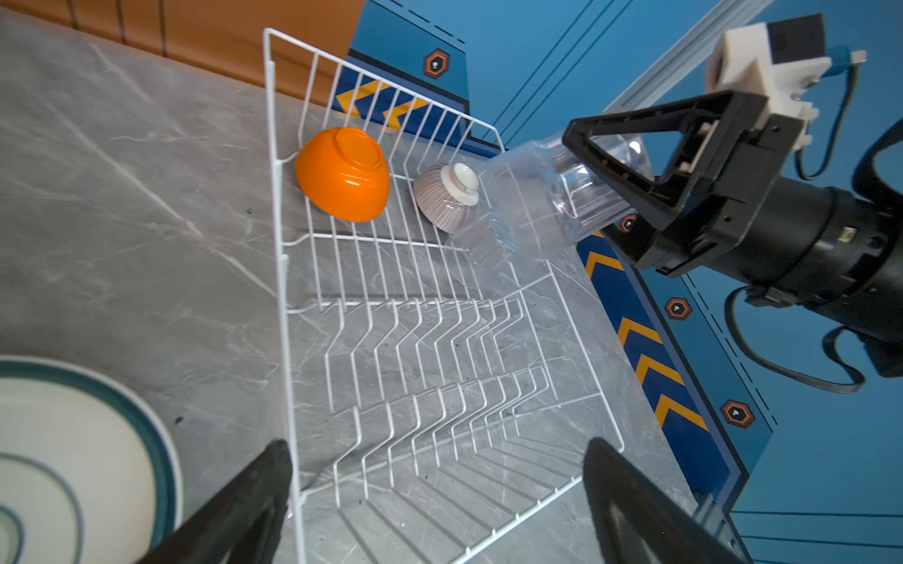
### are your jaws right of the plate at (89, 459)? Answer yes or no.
yes

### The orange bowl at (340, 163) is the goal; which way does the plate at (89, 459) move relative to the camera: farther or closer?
farther

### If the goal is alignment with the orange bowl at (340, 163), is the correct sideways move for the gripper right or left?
left

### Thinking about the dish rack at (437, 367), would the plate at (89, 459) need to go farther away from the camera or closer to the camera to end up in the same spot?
farther

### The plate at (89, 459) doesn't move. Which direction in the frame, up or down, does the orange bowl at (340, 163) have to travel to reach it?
down

